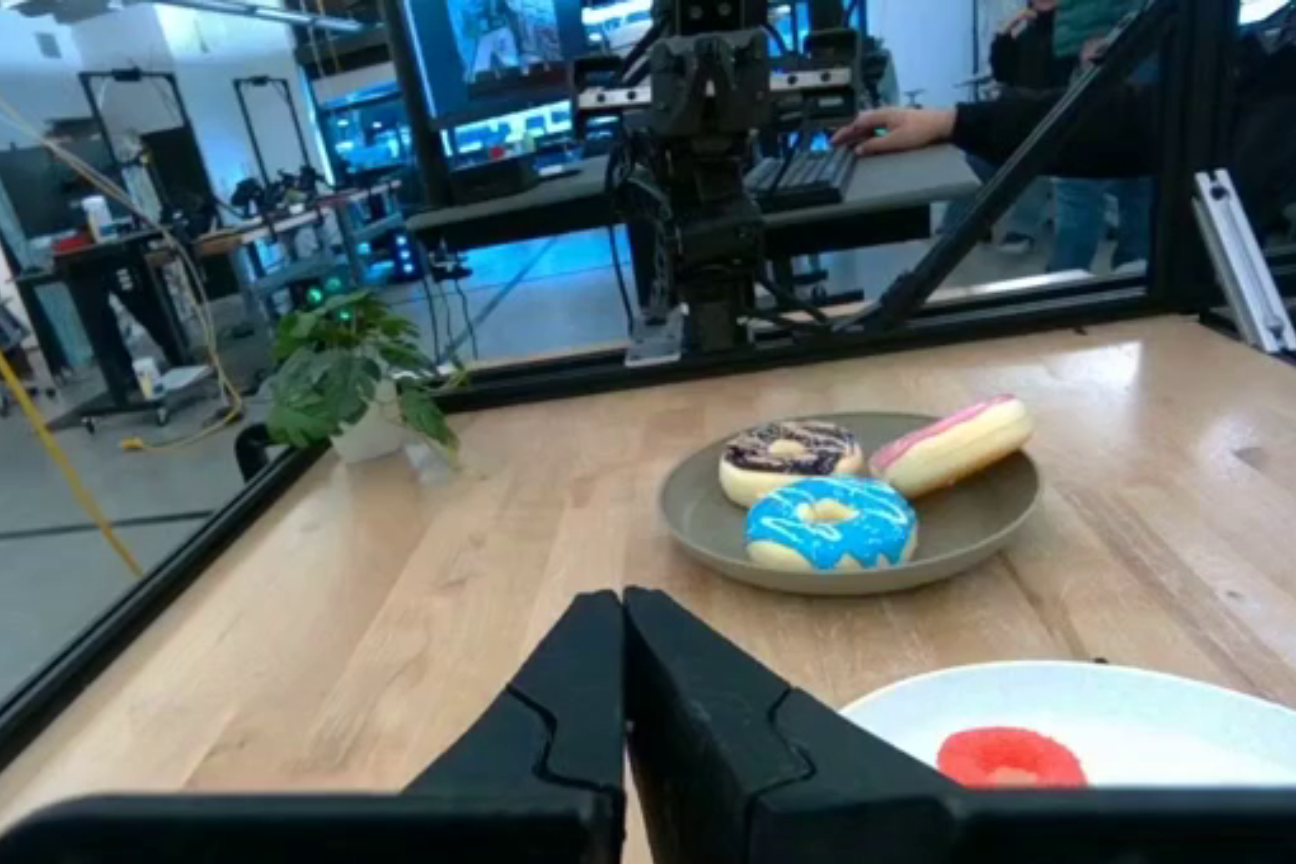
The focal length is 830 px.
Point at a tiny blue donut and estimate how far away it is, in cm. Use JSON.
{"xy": [837, 522], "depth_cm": 40.9}
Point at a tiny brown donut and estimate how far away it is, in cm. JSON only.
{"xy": [791, 448], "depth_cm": 49.7}
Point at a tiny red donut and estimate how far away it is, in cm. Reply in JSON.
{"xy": [994, 758], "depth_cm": 26.6}
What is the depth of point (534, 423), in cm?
74.3
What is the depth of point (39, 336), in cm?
447.7
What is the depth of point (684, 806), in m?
0.075
